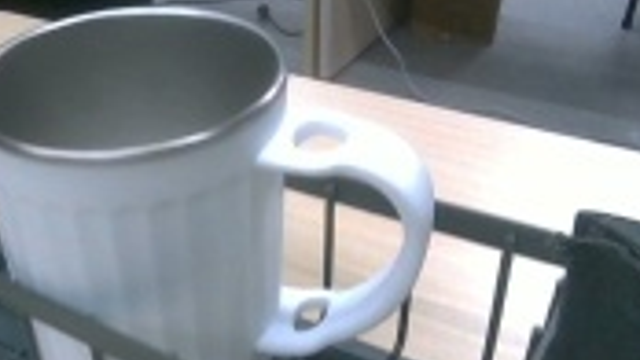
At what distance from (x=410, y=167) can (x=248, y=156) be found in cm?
4.0

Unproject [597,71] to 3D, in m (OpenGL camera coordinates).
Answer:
(0.641, 0.256, -2.044)

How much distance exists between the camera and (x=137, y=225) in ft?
0.609

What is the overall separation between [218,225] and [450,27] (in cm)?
206.4

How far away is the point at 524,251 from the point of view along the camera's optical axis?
23.6cm

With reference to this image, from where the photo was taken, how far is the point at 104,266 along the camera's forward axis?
19.2cm

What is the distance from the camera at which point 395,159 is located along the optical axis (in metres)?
0.201

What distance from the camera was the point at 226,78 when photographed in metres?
0.236

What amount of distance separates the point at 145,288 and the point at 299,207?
9.22 inches

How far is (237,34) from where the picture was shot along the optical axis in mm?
232

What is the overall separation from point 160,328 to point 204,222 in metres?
0.035

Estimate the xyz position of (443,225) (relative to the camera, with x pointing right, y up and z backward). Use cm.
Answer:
(3.5, -1.4, -24.4)

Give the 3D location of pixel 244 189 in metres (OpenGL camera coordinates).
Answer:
(-0.019, -0.002, -0.197)

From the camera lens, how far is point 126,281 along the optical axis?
19.5cm

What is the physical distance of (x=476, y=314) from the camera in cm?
36.0

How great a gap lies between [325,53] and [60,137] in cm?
172.3

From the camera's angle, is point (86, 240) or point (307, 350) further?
point (307, 350)

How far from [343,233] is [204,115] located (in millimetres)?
181

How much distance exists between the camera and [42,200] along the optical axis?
0.598 ft
